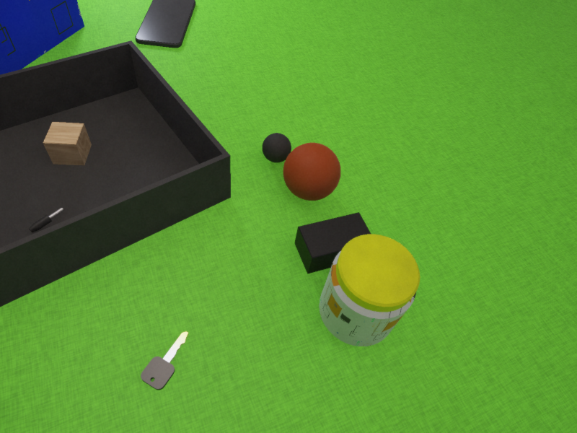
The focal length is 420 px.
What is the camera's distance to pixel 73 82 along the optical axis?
1.892ft

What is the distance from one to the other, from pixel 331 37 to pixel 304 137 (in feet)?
0.926

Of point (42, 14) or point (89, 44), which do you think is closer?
point (42, 14)

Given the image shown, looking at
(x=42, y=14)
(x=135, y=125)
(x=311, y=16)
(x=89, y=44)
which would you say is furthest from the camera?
(x=311, y=16)

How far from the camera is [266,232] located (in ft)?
1.683

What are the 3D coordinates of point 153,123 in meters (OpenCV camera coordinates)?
(-0.192, -0.131, 0.600)

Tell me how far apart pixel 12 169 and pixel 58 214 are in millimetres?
99

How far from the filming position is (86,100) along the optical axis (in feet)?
1.991

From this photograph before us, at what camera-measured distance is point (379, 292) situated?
37.1 cm

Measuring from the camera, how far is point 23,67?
2.121ft

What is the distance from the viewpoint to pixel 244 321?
0.442 metres

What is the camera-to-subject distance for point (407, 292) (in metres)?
0.374

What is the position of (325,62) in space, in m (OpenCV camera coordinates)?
(0.065, -0.269, 0.741)

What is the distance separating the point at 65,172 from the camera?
532mm

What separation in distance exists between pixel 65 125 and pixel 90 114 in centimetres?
7.8

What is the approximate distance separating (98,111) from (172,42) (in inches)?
7.77

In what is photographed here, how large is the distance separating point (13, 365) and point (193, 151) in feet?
1.011

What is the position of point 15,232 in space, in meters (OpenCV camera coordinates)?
(-0.305, 0.018, 0.473)

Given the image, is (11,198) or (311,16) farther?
(311,16)

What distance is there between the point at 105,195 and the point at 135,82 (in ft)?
0.696

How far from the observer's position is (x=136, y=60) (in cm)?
59.0

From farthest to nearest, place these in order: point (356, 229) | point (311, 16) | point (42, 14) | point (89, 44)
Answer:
point (311, 16) → point (89, 44) → point (42, 14) → point (356, 229)

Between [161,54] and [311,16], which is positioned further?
[311,16]
